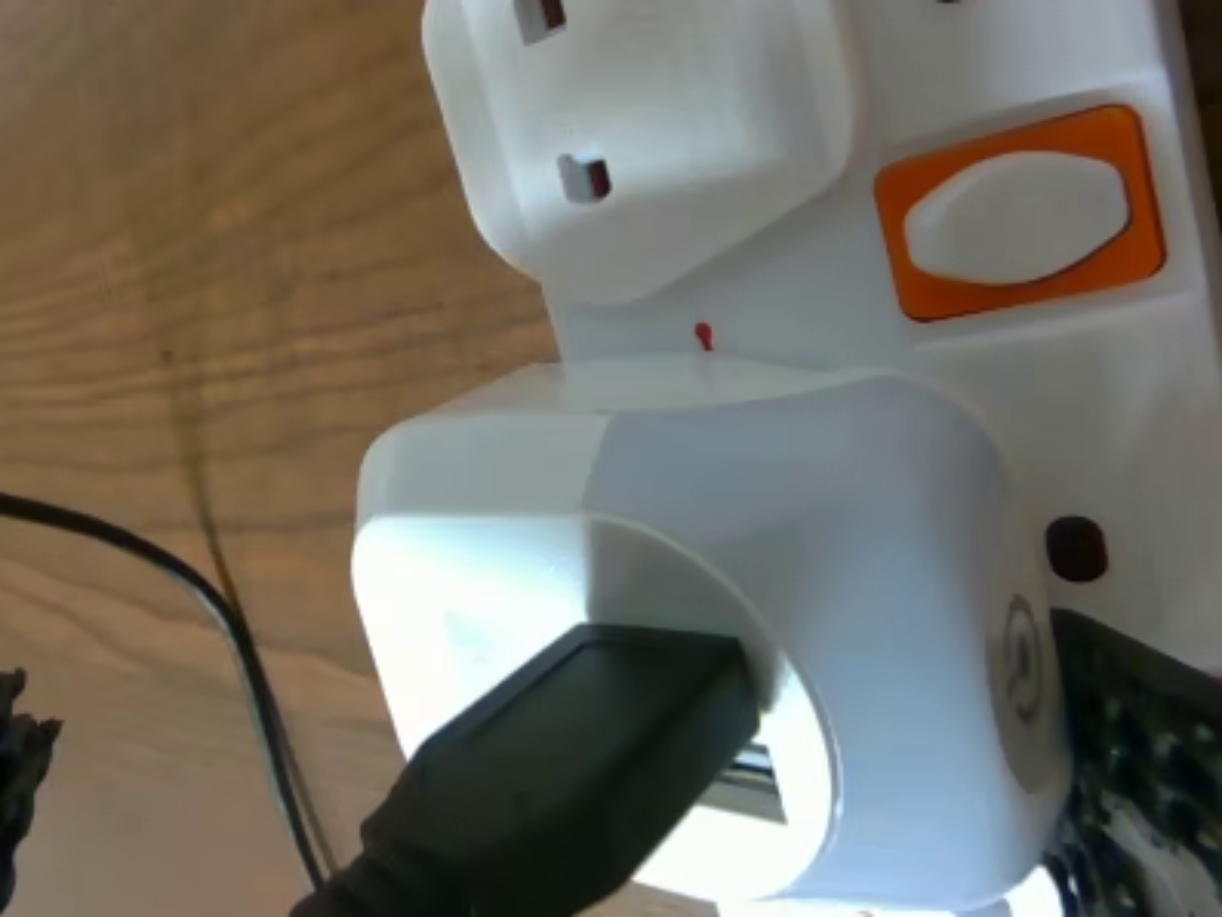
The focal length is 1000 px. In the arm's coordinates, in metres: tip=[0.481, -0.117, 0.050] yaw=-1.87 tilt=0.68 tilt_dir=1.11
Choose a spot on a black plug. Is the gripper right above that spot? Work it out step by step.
Black plug: at (543, 792)
Where the gripper would land: (499, 710)
Offset right in the picture ≈ 0.022 m
Offset up in the picture ≈ 0.018 m, ignoring height (the point only appears below the landing spot because of the viewpoint)
Picture right, in the arm's axes = (cos(yaw), sin(yaw)) = (cos(-1.87), sin(-1.87)) = (-0.295, -0.956)
Picture up, in the arm's axes = (-sin(yaw), cos(yaw)) = (0.956, -0.295)
Move = offset right * picture right + offset up * picture up = 0.022 * (-0.295, -0.956) + 0.018 * (0.956, -0.295) = (0.011, -0.026) m
New position = tip + move = (0.481, -0.117) + (0.011, -0.026) = (0.492, -0.143) m
Length of the move = sqrt(0.011^2 + (-0.026)^2) = 0.028 m
Lined up (within 0.02 m)? 0.028 >= 0.02, so no
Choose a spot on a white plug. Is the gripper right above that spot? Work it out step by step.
White plug: at (632, 13)
Where the gripper would land: (499, 710)
Offset right in the picture ≈ -0.004 m
Offset up in the picture ≈ 0.065 m
Picture right, in the arm's axes = (cos(yaw), sin(yaw)) = (cos(-1.87), sin(-1.87)) = (-0.295, -0.956)
Picture up, in the arm's axes = (-sin(yaw), cos(yaw)) = (0.956, -0.295)
Move = offset right * picture right + offset up * picture up = -0.004 * (-0.295, -0.956) + 0.065 * (0.956, -0.295) = (0.063, -0.015) m
New position = tip + move = (0.481, -0.117) + (0.063, -0.015) = (0.544, -0.132) m
Length of the move = sqrt(0.063^2 + (-0.015)^2) = 0.065 m
Lined up (within 0.02 m)? 0.065 >= 0.02, so no
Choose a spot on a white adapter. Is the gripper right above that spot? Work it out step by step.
White adapter: at (804, 44)
Where the gripper would land: (499, 710)
Offset right in the picture ≈ 0.013 m
Offset up in the picture ≈ 0.062 m
Picture right, in the arm's axes = (cos(yaw), sin(yaw)) = (cos(-1.87), sin(-1.87)) = (-0.295, -0.956)
Picture up, in the arm's axes = (-sin(yaw), cos(yaw)) = (0.956, -0.295)
Move = offset right * picture right + offset up * picture up = 0.013 * (-0.295, -0.956) + 0.062 * (0.956, -0.295) = (0.055, -0.031) m
New position = tip + move = (0.481, -0.117) + (0.055, -0.031) = (0.536, -0.148) m
Length of the move = sqrt(0.055^2 + (-0.031)^2) = 0.063 m
Lined up (within 0.02 m)? 0.063 >= 0.02, so no
